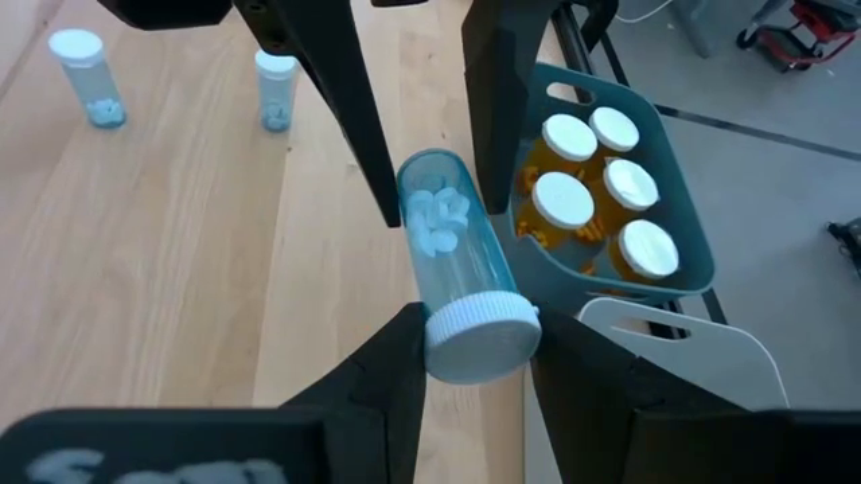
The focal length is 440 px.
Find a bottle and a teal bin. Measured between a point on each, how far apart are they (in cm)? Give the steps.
Bottle: at (76, 45), depth ≈ 26.1 cm
Teal bin: at (554, 284), depth ≈ 27.9 cm
Difference in the image plane ≈ 32.8 cm
Depth difference = 27.9 - 26.1 = 1.8 cm
Distance = √(difference in the image plane² + depth difference²) = √(32.8² + 1.8²) = 32.8 cm
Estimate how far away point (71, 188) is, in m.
0.28
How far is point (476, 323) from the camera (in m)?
0.09
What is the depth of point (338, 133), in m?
0.37
